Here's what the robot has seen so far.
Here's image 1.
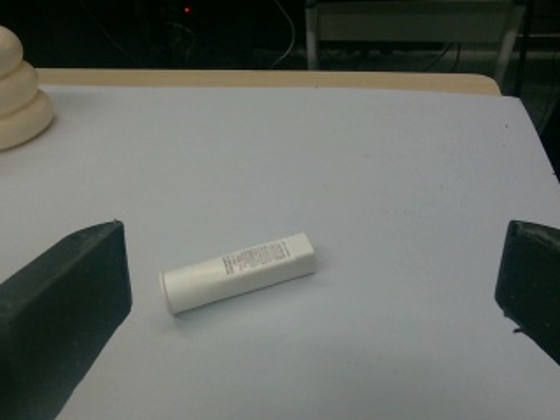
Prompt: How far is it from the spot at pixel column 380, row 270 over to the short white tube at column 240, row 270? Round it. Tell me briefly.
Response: I'd say 8 centimeters.

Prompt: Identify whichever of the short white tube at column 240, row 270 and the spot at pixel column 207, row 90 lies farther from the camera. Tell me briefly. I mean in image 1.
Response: That's the spot at pixel column 207, row 90.

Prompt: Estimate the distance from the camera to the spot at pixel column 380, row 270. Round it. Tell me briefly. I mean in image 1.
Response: Approximately 23 centimeters.

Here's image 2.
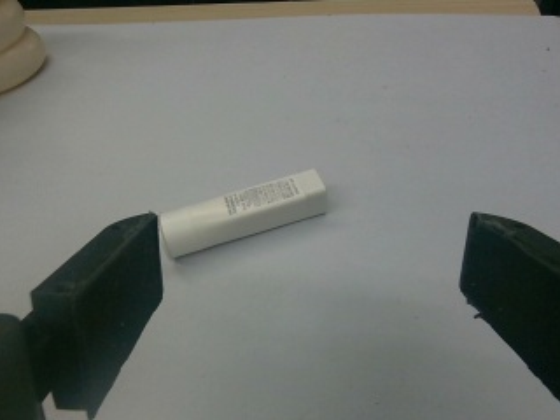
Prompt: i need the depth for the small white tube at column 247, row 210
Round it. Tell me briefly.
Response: Roughly 19 centimeters.

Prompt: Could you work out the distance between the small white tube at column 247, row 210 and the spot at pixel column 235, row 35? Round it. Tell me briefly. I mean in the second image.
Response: Around 25 centimeters, point to point.

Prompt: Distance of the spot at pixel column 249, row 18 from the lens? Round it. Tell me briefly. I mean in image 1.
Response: 171 centimeters.

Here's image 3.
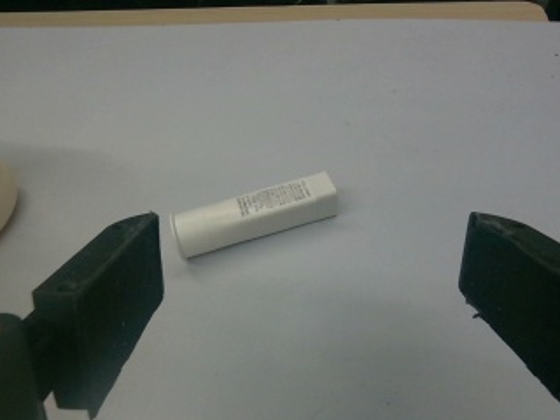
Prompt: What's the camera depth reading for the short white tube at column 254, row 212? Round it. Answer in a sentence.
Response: The short white tube at column 254, row 212 sits about 19 centimeters away.

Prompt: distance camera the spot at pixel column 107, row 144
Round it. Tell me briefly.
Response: Approximately 29 centimeters.

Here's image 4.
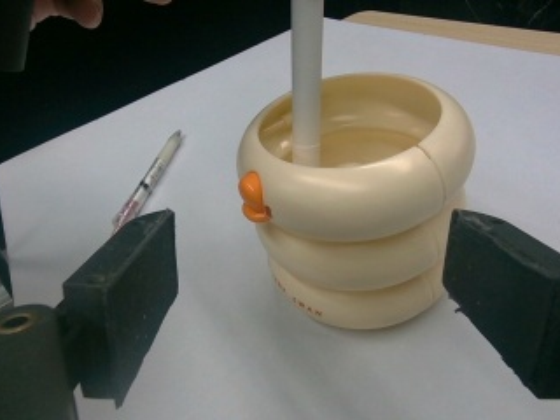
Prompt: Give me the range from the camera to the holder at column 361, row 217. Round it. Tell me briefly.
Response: 14 centimeters or so.

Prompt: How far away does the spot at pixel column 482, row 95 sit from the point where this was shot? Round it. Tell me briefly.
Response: About 33 centimeters from the camera.

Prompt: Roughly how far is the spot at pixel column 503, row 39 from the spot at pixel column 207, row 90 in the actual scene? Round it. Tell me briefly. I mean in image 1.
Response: It's about 138 centimeters.

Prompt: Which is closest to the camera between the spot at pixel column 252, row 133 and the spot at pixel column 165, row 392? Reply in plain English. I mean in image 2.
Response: The spot at pixel column 165, row 392, by the look of it.

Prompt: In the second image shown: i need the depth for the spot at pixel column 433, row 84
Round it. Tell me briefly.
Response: Roughly 28 centimeters.

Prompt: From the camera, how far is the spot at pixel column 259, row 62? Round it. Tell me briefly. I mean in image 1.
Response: I'd estimate 178 centimeters.

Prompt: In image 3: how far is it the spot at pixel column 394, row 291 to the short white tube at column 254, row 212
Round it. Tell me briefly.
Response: It comes to 8 centimeters.

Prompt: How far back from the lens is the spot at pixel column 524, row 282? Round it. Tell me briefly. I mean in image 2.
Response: Roughly 7 centimeters.

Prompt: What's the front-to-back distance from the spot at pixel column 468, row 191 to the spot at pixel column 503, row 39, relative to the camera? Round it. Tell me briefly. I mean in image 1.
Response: About 110 centimeters further away.

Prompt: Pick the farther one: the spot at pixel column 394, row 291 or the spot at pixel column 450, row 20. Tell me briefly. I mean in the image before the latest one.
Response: The spot at pixel column 450, row 20.

